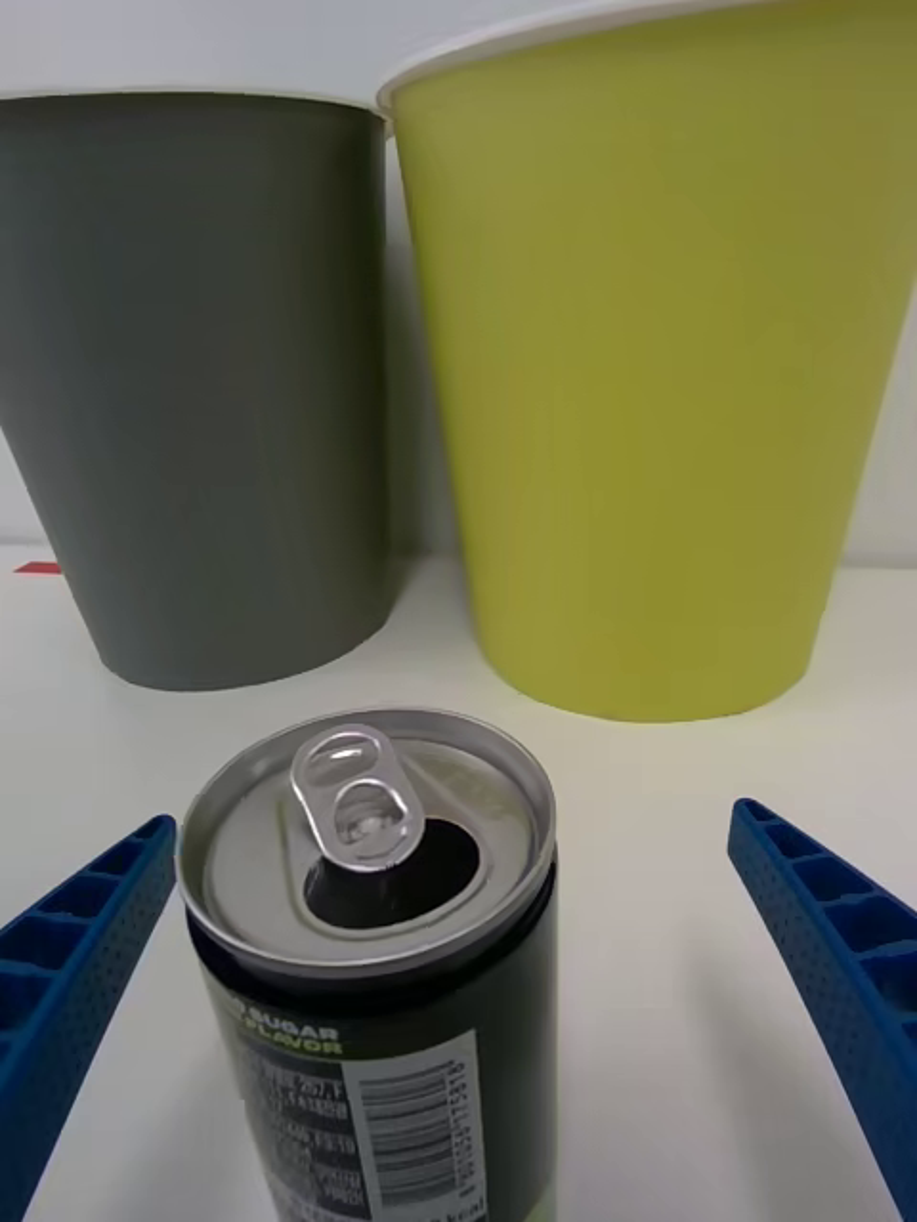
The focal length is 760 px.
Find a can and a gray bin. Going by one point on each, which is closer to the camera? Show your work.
Can: pixel (377, 948), depth ≈ 8.5 cm
Gray bin: pixel (191, 379), depth ≈ 27.9 cm
Comparison: 8.5 < 27.9
Closer to the camera: can
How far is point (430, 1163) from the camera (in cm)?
9.8
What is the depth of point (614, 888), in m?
0.224
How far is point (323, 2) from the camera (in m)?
0.366
